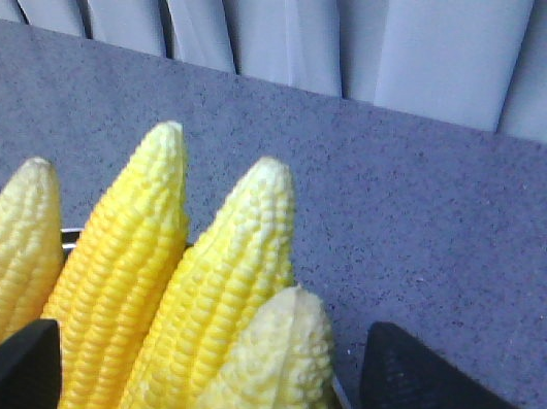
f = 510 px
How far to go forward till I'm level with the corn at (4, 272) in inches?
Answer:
2.9 inches
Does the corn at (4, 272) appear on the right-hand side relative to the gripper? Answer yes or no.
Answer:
No
